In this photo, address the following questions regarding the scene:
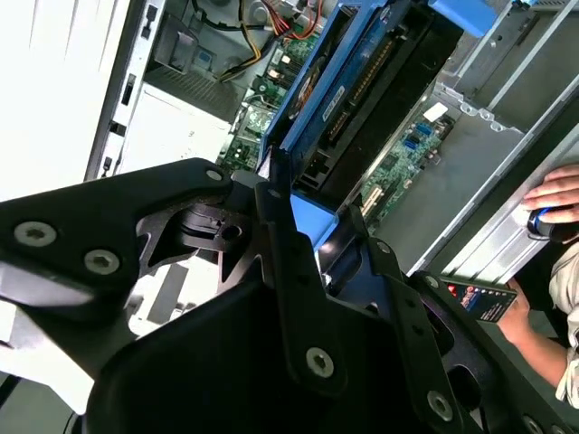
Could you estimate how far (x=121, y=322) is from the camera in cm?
6.8

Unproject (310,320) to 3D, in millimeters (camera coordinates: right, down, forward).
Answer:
(5, 22, 73)

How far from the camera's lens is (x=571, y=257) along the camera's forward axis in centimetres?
80.9

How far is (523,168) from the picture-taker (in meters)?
0.32

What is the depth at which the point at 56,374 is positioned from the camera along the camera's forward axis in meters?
0.06

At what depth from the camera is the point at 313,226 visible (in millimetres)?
132

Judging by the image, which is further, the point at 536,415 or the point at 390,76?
the point at 390,76

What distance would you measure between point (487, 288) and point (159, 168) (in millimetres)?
642

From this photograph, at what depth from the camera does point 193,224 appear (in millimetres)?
104

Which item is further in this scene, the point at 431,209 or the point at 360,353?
the point at 431,209

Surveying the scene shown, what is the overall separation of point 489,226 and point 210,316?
584 millimetres

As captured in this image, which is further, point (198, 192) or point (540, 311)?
point (540, 311)

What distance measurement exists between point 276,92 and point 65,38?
22.8 cm

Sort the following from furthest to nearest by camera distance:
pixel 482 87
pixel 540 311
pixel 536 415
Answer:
pixel 540 311 > pixel 482 87 > pixel 536 415

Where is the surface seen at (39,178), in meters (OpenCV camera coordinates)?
(-0.227, -0.033, 0.324)

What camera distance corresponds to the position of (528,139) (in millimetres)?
310

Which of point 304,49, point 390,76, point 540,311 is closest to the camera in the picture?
point 390,76

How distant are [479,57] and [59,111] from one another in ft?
1.49

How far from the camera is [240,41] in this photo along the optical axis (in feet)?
1.36

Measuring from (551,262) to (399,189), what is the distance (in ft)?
1.97

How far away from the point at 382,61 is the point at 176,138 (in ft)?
0.77

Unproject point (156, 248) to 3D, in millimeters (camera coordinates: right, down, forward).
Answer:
(-36, 9, 99)

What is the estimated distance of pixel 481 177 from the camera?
0.36 m
